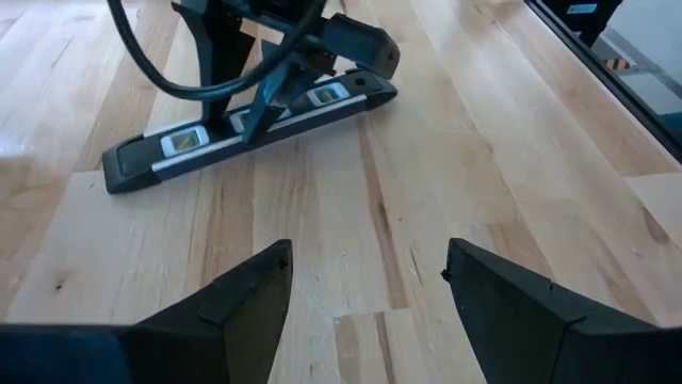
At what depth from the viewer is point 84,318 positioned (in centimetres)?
18.6

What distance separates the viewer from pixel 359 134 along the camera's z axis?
27.3cm

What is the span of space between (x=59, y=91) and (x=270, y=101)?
8.57 inches

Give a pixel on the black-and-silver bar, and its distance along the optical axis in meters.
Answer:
(169, 149), 0.244 meters

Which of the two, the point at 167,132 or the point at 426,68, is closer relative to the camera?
the point at 167,132

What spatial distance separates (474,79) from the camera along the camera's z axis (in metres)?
0.319

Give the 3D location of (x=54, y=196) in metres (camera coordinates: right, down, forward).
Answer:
(-0.198, 0.001, 0.234)

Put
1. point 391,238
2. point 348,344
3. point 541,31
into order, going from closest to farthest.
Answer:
1. point 348,344
2. point 391,238
3. point 541,31

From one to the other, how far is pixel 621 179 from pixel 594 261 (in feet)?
0.267

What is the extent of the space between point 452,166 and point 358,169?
6.9 centimetres

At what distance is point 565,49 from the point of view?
351 millimetres

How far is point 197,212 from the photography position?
22.8cm

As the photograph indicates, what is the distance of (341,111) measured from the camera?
273mm

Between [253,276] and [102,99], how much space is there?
307 mm

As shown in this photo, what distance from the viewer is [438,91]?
0.308 meters

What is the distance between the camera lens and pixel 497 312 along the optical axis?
79 mm

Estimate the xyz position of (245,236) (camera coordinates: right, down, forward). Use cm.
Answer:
(-6.1, 2.6, 21.8)

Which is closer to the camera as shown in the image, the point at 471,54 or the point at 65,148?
the point at 65,148
